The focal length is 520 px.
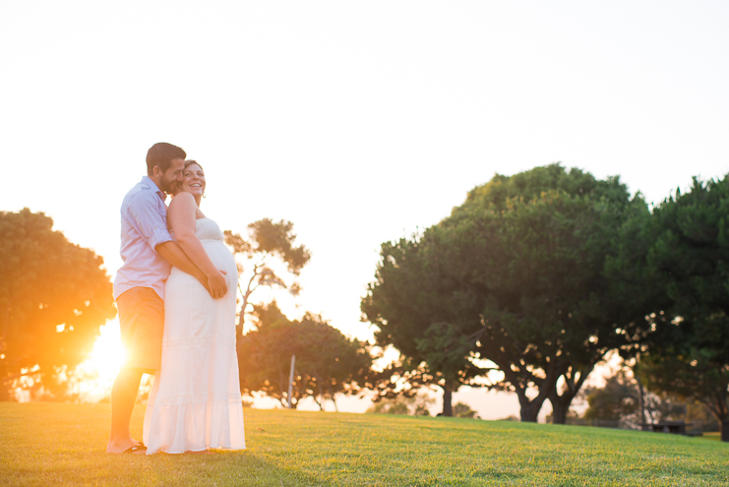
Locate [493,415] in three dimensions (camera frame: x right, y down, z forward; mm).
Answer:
(9403, 12561, 37625)

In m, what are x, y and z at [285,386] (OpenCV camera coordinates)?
(-5.79, 10.50, 37.97)

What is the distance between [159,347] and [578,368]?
23.6 meters

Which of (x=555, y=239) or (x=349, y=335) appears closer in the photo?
(x=555, y=239)

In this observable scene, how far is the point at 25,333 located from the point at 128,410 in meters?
21.9

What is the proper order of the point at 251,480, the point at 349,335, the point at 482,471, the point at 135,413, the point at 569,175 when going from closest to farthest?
1. the point at 251,480
2. the point at 482,471
3. the point at 135,413
4. the point at 569,175
5. the point at 349,335

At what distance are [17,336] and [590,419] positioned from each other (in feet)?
128

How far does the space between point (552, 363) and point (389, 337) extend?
7644 millimetres

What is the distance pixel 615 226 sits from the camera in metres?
21.4

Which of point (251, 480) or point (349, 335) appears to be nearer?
point (251, 480)

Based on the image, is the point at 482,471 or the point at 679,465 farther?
the point at 679,465

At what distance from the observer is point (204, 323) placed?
333 cm

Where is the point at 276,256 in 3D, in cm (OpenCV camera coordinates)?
(-481, 70, 2834)

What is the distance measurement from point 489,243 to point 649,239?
600 centimetres

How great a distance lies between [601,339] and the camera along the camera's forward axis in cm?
2139

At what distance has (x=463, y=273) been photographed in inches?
874

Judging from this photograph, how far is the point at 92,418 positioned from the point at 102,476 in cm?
405

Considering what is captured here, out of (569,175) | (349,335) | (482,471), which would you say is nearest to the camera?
(482,471)

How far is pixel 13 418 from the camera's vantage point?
5.18m

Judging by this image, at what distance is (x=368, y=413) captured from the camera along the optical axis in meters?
13.0

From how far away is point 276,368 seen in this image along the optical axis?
117ft

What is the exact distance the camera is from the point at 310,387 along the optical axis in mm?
38594

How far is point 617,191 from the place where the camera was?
25375 millimetres
